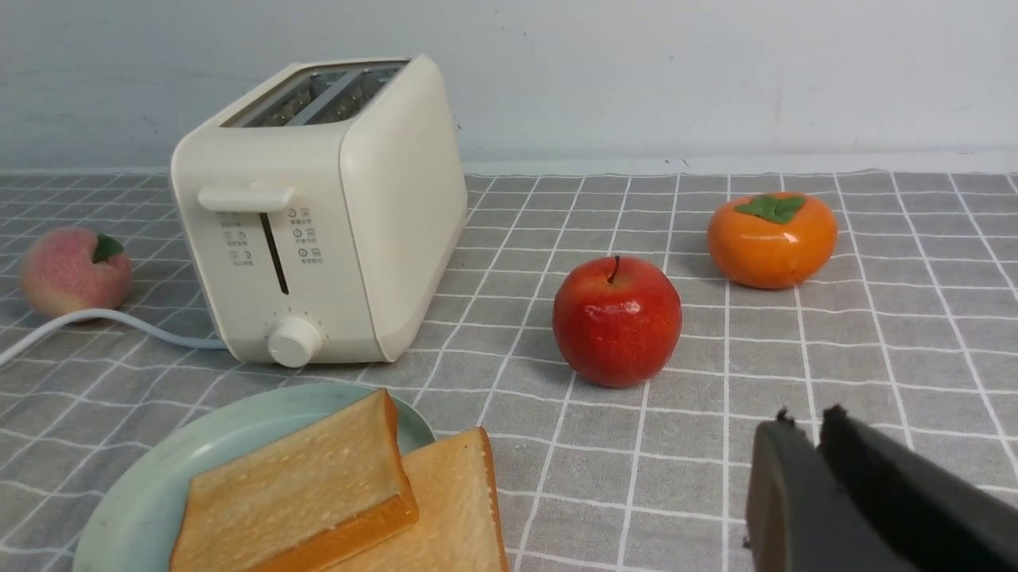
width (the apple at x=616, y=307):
0.078 m
